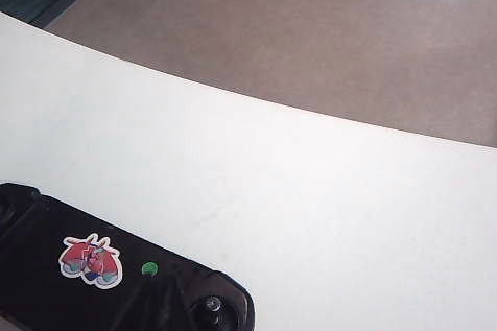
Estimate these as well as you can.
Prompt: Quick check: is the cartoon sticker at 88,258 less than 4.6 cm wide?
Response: Yes

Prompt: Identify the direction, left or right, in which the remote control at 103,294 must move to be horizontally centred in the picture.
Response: Right

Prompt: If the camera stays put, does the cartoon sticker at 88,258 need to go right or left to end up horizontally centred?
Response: Right

